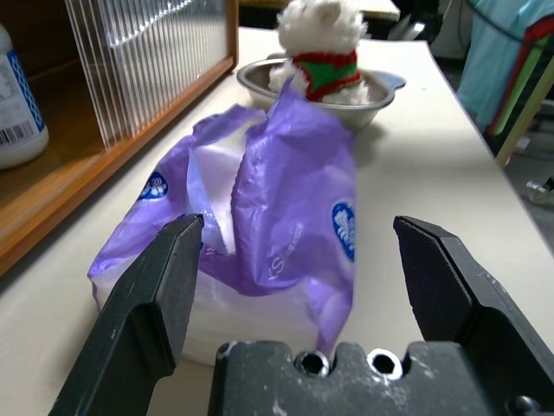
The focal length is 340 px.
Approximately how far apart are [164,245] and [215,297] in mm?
43

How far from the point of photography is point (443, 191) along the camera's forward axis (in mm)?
280

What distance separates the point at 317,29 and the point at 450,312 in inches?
11.66

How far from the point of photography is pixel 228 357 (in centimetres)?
6.1

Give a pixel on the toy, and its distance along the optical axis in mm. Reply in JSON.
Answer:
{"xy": [320, 44], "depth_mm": 316}

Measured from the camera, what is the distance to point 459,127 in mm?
383

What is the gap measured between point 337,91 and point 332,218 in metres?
0.217

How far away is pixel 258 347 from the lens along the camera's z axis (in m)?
0.063

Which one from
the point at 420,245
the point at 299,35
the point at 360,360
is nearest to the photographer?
the point at 360,360

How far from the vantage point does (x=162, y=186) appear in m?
0.172

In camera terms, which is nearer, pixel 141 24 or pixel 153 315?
pixel 153 315

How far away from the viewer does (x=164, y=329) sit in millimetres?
72

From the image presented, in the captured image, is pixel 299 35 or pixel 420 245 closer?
pixel 420 245

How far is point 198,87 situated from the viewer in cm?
37.9

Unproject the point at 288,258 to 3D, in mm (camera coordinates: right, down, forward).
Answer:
(4, 19, 130)

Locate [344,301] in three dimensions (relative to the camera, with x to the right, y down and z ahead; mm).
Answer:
(28, 38, 142)

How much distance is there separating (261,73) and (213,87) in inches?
3.79

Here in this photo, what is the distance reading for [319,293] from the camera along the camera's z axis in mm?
134
